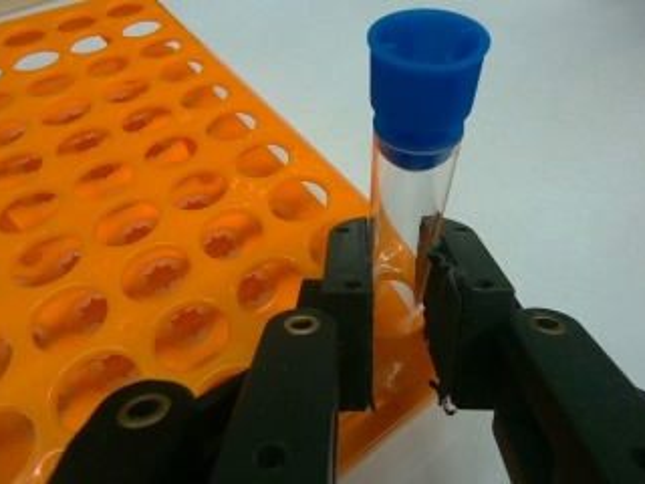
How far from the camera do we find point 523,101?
23.7 centimetres

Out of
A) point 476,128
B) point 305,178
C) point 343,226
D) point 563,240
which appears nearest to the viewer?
point 343,226

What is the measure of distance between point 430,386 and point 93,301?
0.09 meters

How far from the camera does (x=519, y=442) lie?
0.211ft

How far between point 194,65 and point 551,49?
0.723 ft

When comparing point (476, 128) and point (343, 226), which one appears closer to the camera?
point (343, 226)

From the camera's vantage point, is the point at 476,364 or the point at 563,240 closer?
the point at 476,364

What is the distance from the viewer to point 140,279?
12.3 centimetres

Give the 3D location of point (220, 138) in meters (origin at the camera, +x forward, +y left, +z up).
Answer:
(0.158, 0.036, 0.037)

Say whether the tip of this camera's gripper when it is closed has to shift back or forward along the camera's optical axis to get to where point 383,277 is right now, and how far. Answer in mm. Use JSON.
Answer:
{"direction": "back", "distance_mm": 25}

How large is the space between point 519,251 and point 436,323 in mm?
110

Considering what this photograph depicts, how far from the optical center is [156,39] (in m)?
0.20

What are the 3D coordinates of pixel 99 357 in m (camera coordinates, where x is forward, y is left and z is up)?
(0.108, 0.053, -0.028)

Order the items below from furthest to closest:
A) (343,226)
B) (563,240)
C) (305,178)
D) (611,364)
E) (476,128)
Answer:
(476,128), (563,240), (305,178), (343,226), (611,364)

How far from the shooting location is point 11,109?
17.3cm

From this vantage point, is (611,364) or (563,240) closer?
(611,364)

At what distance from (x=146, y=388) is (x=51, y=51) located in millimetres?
197

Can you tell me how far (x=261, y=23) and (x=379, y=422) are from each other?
289 millimetres

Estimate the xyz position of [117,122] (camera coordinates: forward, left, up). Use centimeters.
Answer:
(16.4, 7.4, 4.3)

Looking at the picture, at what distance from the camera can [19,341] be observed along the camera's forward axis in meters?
0.11

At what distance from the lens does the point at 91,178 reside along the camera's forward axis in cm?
14.8

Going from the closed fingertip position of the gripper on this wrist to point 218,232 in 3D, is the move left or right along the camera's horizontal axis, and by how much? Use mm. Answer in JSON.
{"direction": "left", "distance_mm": 49}

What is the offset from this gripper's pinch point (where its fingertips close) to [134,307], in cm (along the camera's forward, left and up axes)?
(0.3, 6.6, -0.9)

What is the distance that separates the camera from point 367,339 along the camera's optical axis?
0.256 ft

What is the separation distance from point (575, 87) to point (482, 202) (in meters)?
0.11

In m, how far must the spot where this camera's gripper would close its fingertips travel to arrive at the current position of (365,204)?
0.03

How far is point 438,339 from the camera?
83 mm
